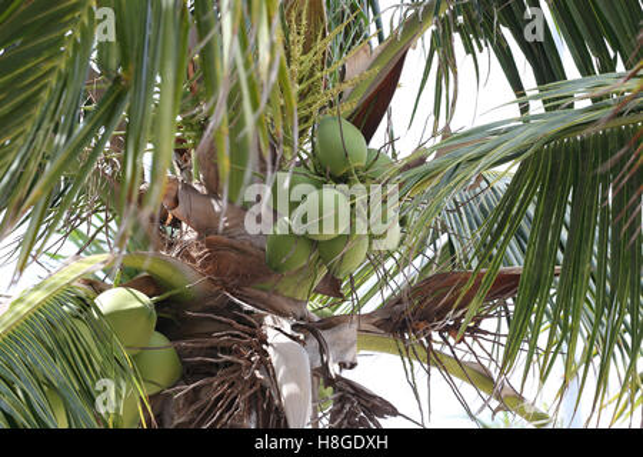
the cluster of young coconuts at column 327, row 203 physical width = 0.4 m.
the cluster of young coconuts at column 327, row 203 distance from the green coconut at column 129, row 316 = 0.7 m.
